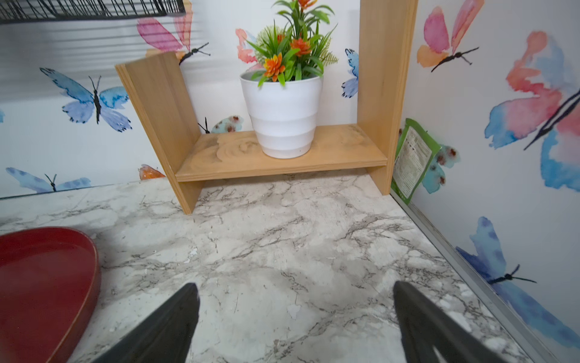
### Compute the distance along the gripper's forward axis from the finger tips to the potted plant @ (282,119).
0.233 m.

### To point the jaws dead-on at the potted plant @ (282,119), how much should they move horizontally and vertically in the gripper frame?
Left 0.015 m, then up 0.031 m.

